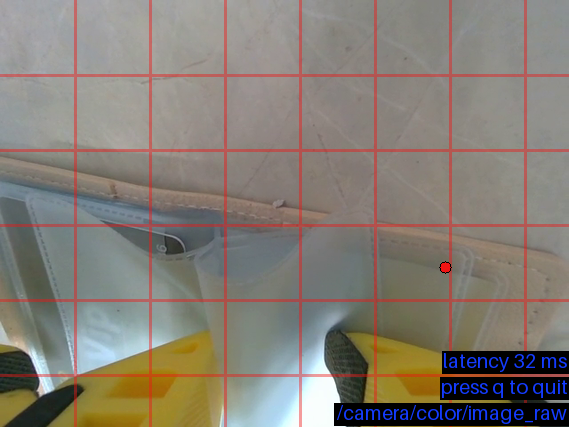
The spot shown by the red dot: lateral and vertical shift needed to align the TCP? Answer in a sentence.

Shift 35 millimetres right and 28 millimetres up.

